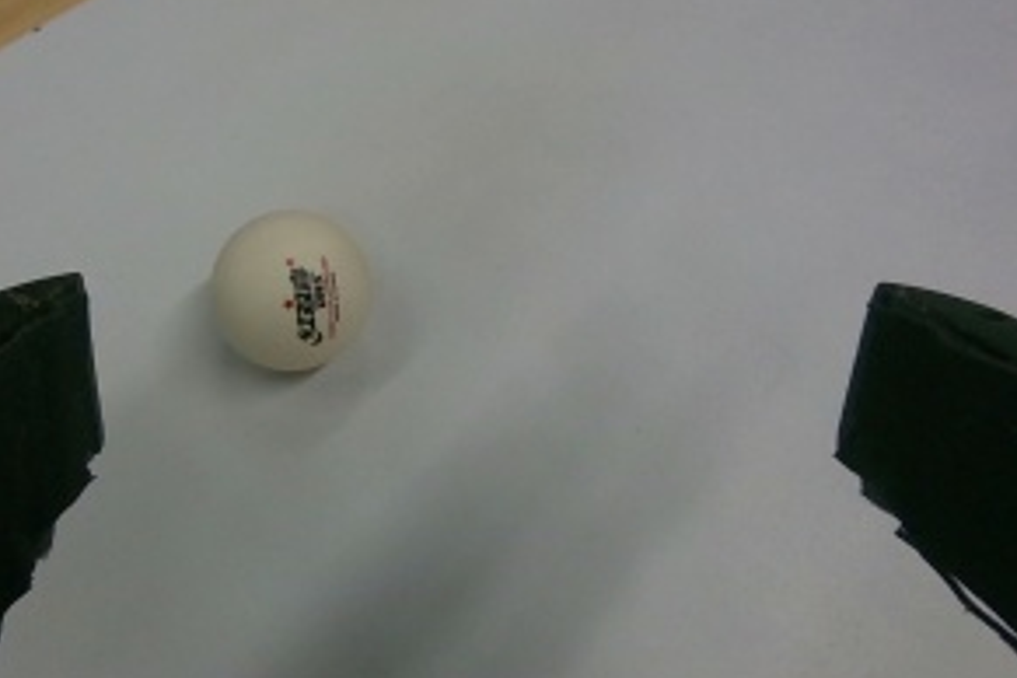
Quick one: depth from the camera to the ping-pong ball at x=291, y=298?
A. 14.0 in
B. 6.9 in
B.
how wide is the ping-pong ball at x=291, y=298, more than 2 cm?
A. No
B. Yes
B.
